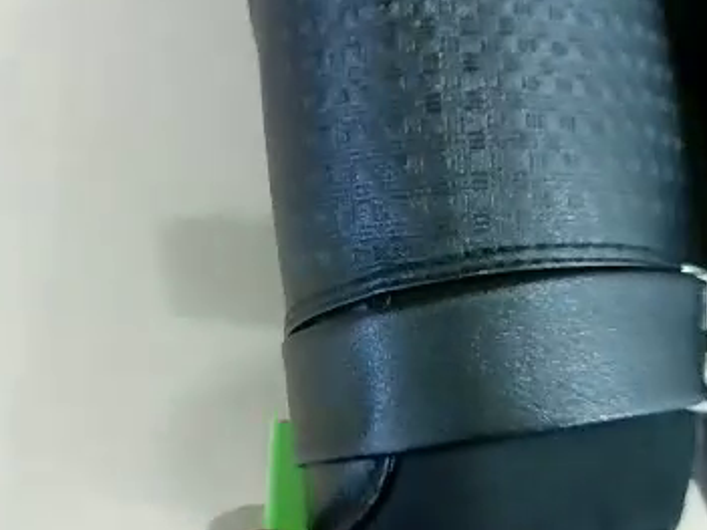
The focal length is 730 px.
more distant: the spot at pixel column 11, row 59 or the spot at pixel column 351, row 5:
The spot at pixel column 11, row 59
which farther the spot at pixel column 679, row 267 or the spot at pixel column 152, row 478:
The spot at pixel column 152, row 478
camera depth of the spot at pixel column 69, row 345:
210 mm
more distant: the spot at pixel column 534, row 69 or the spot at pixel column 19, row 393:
The spot at pixel column 19, row 393
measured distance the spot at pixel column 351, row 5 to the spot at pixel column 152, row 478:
190 mm
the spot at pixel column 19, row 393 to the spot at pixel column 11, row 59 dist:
108 mm
